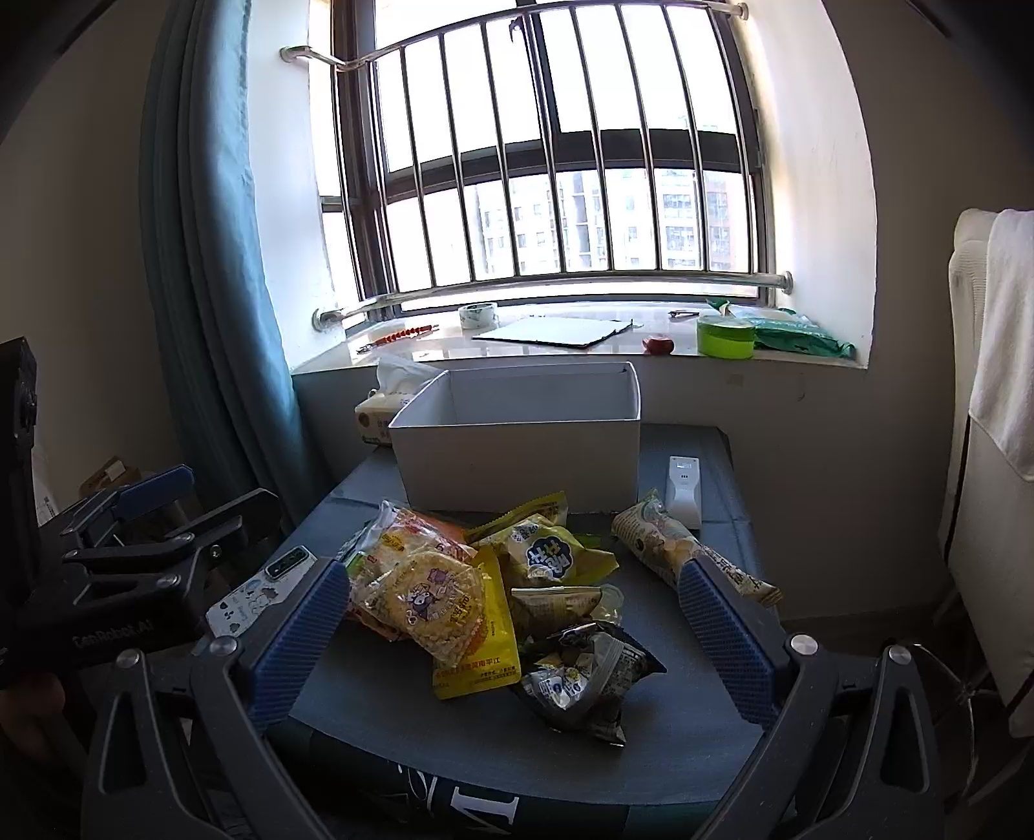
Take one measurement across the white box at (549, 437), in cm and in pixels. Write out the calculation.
Physical size ≈ 28.0 cm
Opposite edges: (391, 437), (638, 437)
Size in the image = 638 − 391 = 247 px
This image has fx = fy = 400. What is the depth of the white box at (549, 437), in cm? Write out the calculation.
Depth = focal length × physical size ÷ size in the image = 400 × 28.0 ÷ 247 = 45.3 cm
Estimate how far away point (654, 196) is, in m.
0.799
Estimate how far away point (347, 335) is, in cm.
110.3
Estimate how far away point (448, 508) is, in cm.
49.4
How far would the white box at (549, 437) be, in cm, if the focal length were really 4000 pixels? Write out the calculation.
Depth = focal length × physical size ÷ size in the image = 4000 × 28.0 ÷ 247 = 453.4 cm
